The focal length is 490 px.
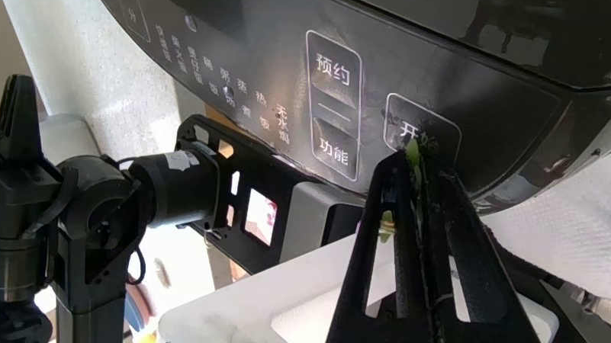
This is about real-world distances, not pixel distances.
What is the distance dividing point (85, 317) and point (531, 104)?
587 mm

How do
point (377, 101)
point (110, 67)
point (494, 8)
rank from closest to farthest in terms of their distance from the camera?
point (494, 8), point (377, 101), point (110, 67)

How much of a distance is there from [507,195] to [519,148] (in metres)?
0.017

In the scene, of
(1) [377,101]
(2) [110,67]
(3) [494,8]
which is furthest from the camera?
(2) [110,67]

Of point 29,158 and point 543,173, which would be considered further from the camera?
point 29,158

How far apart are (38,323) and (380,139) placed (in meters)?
0.535

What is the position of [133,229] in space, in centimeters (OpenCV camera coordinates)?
(-18.6, 6.5, 56.5)

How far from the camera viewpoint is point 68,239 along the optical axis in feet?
1.717

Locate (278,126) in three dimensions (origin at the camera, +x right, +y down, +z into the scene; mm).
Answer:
(-9, -15, 168)

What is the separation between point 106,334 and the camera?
23.82 inches

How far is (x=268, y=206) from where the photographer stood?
576mm

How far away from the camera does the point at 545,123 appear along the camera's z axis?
0.093m

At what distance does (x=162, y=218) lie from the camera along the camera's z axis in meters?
0.585

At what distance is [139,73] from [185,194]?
0.252 meters

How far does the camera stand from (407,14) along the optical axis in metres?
0.103

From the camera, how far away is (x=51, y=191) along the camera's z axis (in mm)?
476

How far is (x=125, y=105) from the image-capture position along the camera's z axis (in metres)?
0.850

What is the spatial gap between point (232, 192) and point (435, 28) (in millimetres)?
539

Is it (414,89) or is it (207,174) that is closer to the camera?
(414,89)

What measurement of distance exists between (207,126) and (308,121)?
0.499 metres

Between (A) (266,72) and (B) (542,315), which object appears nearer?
(A) (266,72)

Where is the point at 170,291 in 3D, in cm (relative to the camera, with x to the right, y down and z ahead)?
(-29.3, 26.5, 111.7)

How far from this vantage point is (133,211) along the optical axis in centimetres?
55.7
